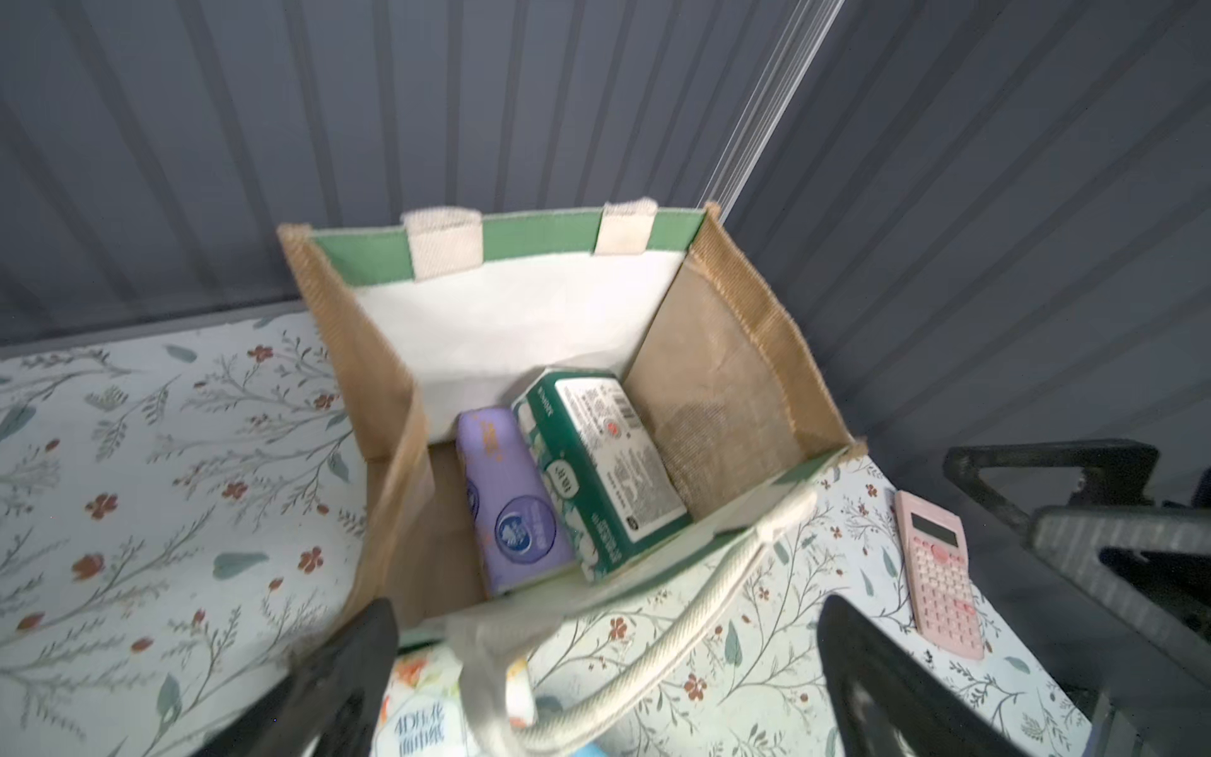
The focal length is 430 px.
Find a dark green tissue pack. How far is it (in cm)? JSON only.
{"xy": [610, 458], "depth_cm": 30.7}
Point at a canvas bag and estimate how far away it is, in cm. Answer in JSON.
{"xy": [721, 368], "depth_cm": 29.2}
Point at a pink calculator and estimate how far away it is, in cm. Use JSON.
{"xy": [940, 569], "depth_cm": 47.0}
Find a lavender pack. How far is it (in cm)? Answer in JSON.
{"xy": [518, 504], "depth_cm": 31.0}
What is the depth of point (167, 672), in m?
0.26
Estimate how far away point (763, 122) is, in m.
0.60
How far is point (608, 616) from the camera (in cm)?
35.8
